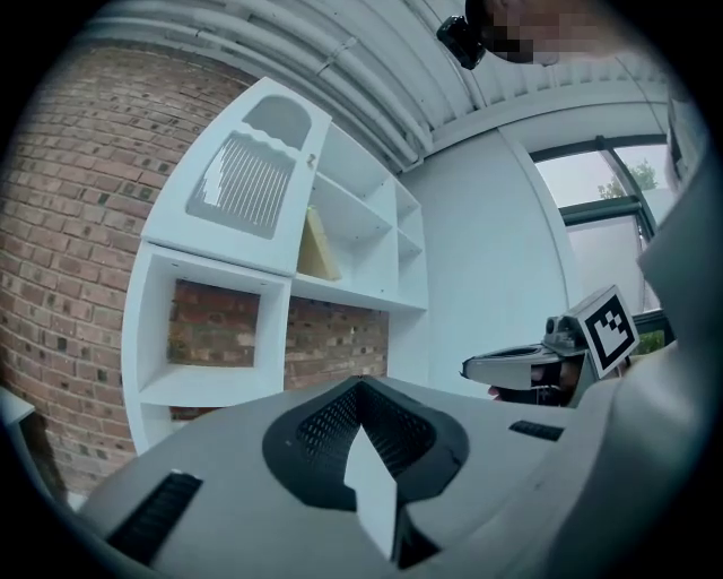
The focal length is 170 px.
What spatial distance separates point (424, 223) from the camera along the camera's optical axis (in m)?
1.252

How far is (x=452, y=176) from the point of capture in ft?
3.730

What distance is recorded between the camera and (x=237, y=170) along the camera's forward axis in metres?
0.278

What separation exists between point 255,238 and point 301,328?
471 mm

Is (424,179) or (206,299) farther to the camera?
(424,179)

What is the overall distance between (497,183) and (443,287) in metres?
0.852

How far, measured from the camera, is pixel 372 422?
0.288ft

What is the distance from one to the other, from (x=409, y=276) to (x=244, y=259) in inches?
31.68

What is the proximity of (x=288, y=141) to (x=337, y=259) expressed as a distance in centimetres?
49.7

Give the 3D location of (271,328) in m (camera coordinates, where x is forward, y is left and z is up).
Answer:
(0.361, 0.207, -0.089)

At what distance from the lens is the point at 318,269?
0.470 metres

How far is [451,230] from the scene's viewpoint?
109.0 centimetres

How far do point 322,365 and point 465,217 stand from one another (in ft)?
4.189

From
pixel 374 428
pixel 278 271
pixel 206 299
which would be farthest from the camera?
pixel 206 299

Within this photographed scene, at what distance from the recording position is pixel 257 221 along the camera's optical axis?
0.307m

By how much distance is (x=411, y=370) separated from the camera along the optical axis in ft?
2.762

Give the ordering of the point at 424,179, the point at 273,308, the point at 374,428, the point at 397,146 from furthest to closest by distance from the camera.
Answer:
the point at 424,179 > the point at 397,146 > the point at 273,308 > the point at 374,428

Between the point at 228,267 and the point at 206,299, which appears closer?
the point at 228,267

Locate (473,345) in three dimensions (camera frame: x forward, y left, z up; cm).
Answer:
(86.6, -65.3, -32.4)

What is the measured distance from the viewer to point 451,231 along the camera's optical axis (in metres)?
1.088

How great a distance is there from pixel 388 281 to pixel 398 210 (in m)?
0.572

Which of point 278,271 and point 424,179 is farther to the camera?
point 424,179

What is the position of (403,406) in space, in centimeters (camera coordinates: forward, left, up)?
(6.8, -1.9, -5.3)
